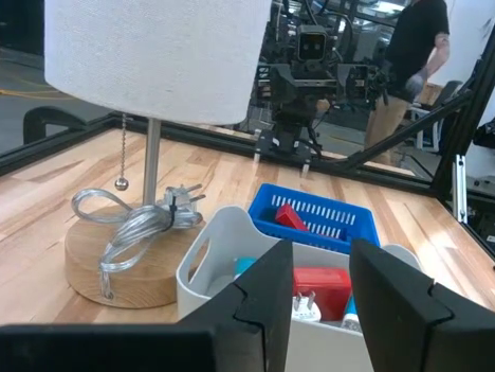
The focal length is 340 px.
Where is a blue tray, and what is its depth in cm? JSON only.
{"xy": [337, 222], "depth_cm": 48.2}
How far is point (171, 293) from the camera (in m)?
0.31
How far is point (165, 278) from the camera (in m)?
0.30
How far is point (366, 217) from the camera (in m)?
0.47
